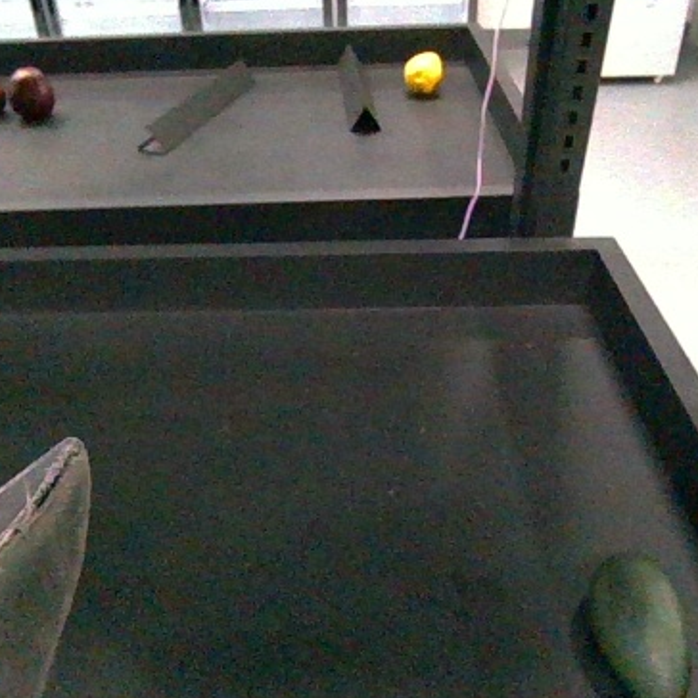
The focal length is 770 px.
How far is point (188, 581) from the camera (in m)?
0.540
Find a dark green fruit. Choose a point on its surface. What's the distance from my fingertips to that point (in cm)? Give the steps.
Where the fingertips would meet: pixel (399, 472), depth ~ 10.0 cm
Dark green fruit: pixel (639, 633), depth ~ 45.7 cm
Forward = object depth - fingertip depth = 45.7 - 10.0 = 35.7 cm
Right of the fingertips ~ 17.3 cm
Down from the fingertips ~ 17.8 cm
Straight-line distance = sqrt(forward**2 + right**2 + down**2) = sqrt(35.7**2 + 17.3**2 + 17.8**2) = 43.5 cm
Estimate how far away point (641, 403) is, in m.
0.674
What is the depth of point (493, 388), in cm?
71.3
